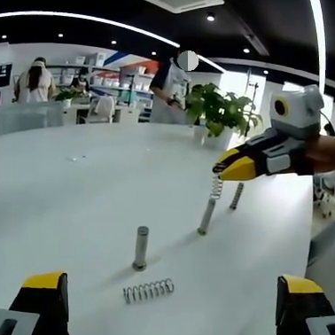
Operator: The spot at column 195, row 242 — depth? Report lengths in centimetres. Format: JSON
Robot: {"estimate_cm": 25}
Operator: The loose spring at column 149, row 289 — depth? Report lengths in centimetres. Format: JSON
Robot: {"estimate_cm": 17}
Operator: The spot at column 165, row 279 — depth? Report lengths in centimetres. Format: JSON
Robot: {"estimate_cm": 18}
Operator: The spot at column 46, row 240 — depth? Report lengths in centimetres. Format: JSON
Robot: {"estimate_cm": 20}
